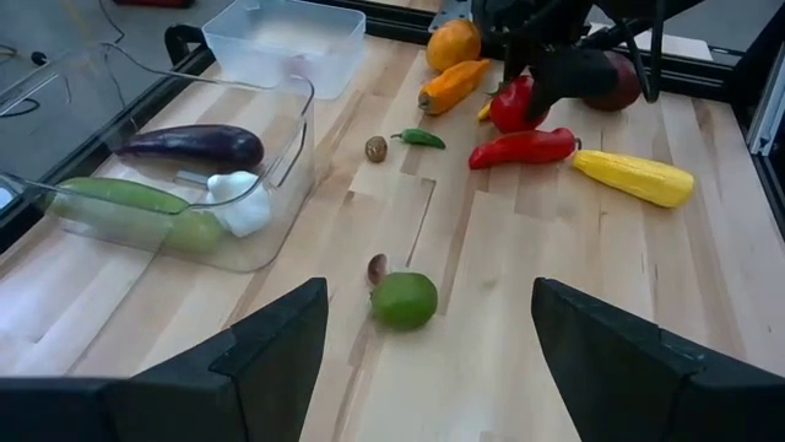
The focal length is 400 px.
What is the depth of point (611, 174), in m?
0.430
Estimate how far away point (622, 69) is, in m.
0.490
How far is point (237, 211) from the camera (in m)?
0.354
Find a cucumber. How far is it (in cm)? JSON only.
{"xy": [117, 195], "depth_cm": 35.0}
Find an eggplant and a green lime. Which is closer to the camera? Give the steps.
Eggplant: pixel (190, 145), depth ~ 41.0 cm
Green lime: pixel (402, 298), depth ~ 30.8 cm
Comparison: 30.8 < 41.0
Answer: green lime
